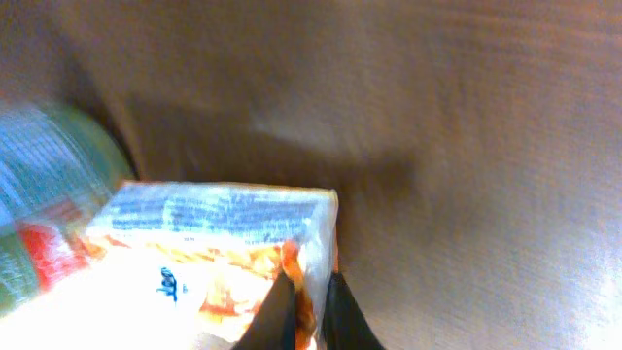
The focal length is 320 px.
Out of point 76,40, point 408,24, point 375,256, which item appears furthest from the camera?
point 76,40

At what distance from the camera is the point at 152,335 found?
168 millimetres

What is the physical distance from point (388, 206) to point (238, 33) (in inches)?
2.41

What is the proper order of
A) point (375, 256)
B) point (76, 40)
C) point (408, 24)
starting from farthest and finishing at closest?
point (76, 40) → point (375, 256) → point (408, 24)

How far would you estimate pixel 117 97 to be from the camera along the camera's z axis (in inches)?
4.52

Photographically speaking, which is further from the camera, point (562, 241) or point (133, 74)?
point (133, 74)

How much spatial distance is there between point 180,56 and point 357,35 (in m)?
0.06

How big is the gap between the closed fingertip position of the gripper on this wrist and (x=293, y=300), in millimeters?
19

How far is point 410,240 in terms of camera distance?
0.09 metres

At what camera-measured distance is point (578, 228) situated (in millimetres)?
67

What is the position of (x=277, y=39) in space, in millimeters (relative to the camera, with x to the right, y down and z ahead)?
(-8, -34, 80)

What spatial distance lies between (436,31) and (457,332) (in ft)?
0.26

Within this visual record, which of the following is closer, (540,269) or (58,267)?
(540,269)

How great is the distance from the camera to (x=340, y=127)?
0.268 feet

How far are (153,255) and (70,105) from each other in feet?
0.26

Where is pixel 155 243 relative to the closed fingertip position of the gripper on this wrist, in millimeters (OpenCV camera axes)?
(-47, -13, 2)

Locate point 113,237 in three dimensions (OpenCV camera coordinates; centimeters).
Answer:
(-6.3, 2.0, 10.0)

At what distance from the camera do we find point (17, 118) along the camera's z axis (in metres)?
0.11

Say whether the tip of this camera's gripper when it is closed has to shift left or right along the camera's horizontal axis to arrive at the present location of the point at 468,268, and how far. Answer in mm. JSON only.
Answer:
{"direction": "right", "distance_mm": 42}

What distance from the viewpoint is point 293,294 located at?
0.259 ft

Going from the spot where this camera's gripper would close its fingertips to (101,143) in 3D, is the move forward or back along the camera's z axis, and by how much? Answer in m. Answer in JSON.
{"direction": "forward", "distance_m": 0.023}

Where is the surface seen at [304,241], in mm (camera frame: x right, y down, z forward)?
(-1, 17, 80)

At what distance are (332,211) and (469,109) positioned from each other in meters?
0.04

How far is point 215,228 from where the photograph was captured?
90mm

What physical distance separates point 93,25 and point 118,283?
9.1 cm

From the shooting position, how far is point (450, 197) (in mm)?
76
